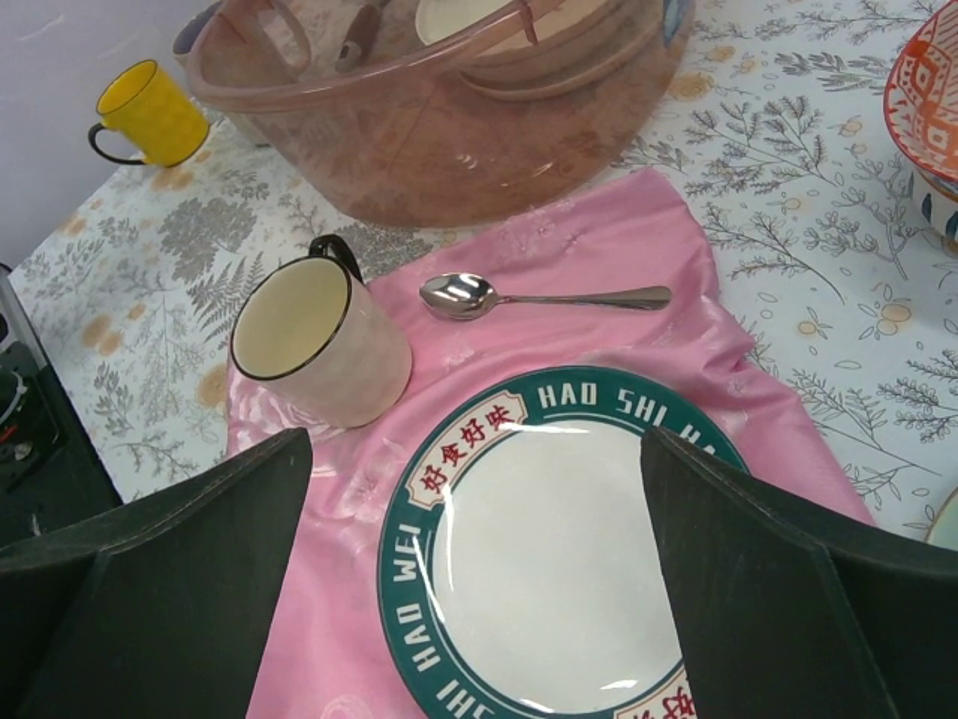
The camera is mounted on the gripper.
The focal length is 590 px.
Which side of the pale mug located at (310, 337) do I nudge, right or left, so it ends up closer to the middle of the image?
left

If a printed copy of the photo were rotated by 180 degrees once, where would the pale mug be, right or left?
right

